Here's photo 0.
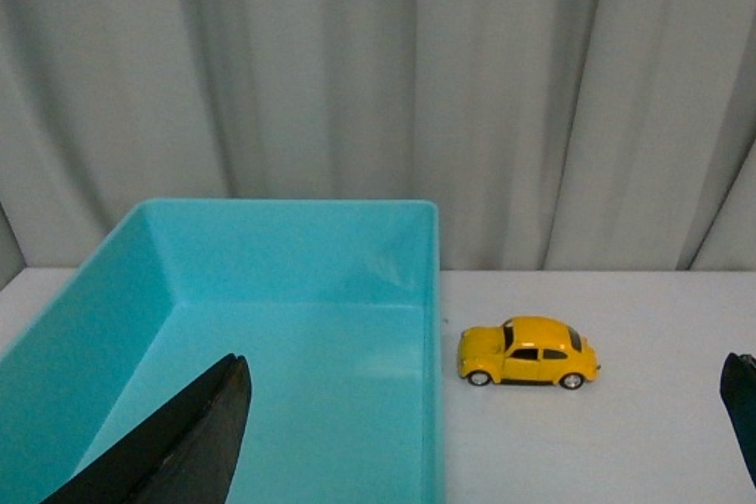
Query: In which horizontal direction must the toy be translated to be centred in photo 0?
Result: left
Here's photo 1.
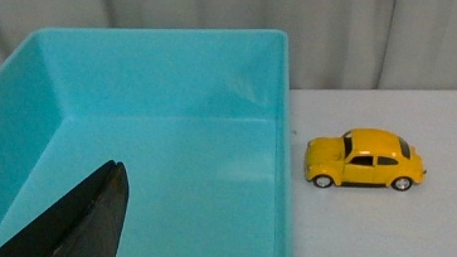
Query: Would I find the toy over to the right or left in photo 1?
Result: right
